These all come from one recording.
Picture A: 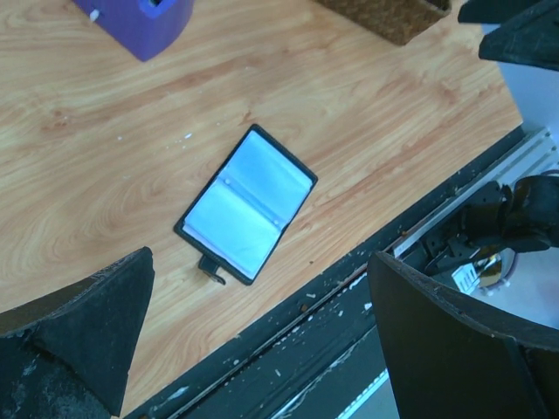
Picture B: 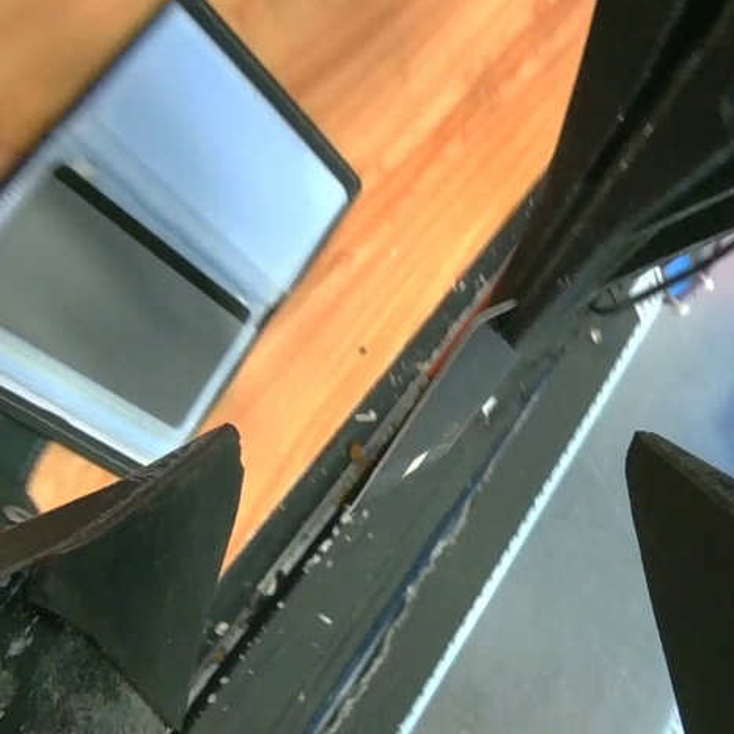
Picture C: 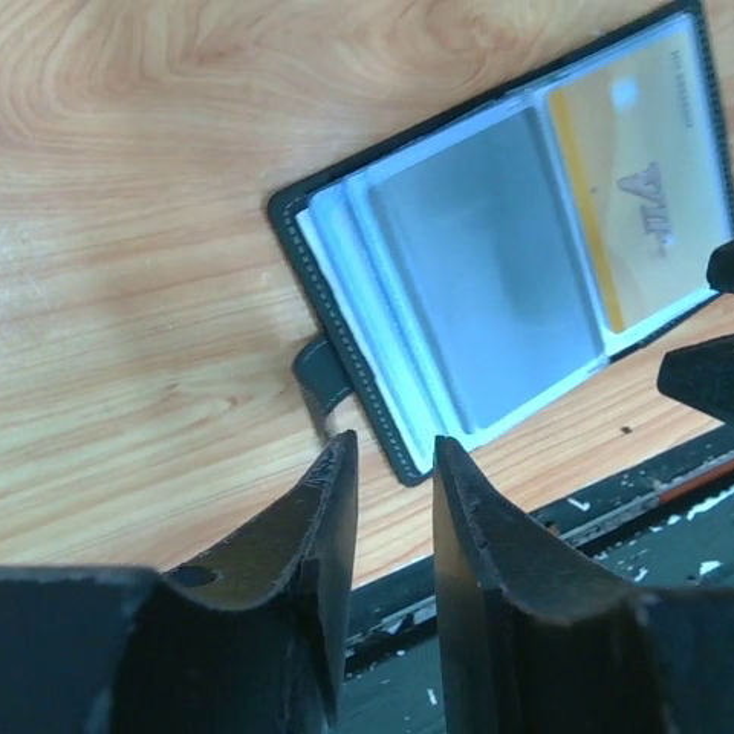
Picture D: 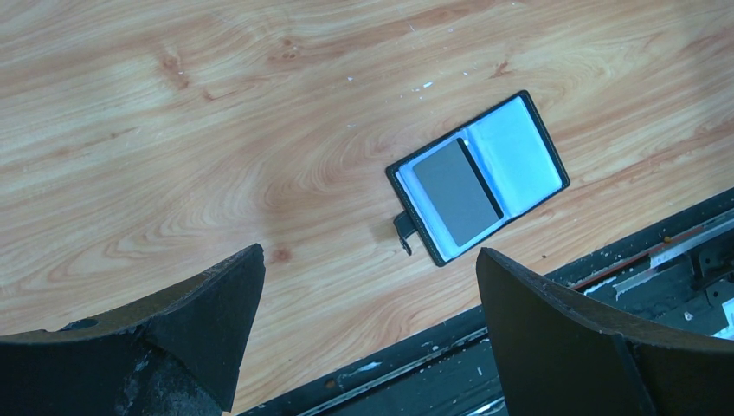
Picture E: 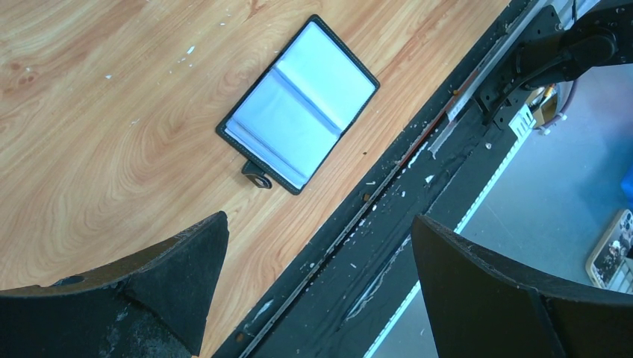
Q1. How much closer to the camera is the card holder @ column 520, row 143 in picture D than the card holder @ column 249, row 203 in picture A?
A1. 0.070 m

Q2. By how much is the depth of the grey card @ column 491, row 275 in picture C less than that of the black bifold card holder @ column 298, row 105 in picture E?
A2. 0.116 m

